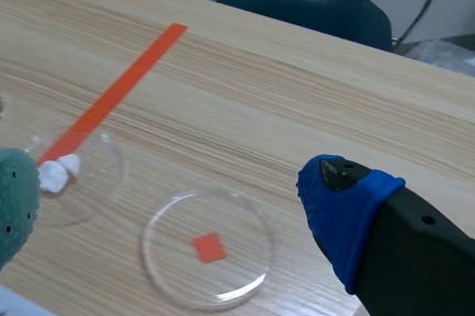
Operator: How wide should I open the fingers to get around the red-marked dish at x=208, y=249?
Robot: Approx. 9.3 centimeters.
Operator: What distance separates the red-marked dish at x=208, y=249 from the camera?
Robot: Approx. 30.6 centimeters.
